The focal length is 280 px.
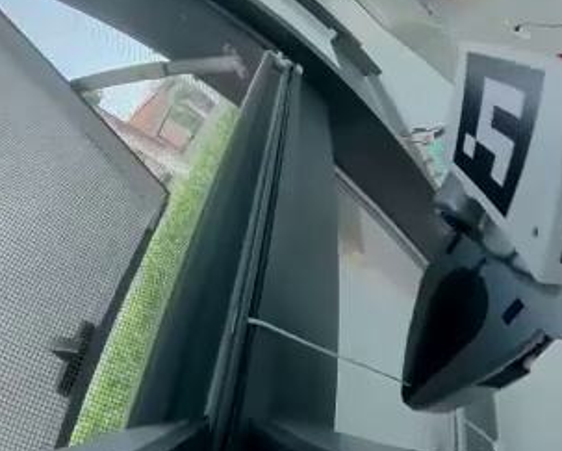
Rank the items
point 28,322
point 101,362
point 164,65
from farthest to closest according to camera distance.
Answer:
point 164,65, point 101,362, point 28,322

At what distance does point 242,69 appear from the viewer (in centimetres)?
41.7

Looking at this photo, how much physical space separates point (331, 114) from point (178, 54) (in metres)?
0.263

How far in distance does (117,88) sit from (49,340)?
1.450ft

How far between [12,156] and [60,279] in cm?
21.2

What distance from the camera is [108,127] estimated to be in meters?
0.475

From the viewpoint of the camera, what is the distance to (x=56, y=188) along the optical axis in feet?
1.225

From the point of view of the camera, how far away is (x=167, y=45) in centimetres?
39.5

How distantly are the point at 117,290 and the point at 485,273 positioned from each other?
484mm

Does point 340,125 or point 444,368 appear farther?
point 340,125

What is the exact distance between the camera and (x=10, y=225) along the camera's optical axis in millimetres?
290

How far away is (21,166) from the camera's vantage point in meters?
0.327

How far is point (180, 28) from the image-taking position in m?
0.372

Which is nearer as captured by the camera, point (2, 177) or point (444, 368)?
point (444, 368)

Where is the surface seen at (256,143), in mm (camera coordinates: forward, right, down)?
(196, -16, -57)

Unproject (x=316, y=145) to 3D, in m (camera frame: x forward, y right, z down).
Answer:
(0.291, 0.036, -0.081)

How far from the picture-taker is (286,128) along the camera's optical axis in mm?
237

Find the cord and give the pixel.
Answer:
[331,351]
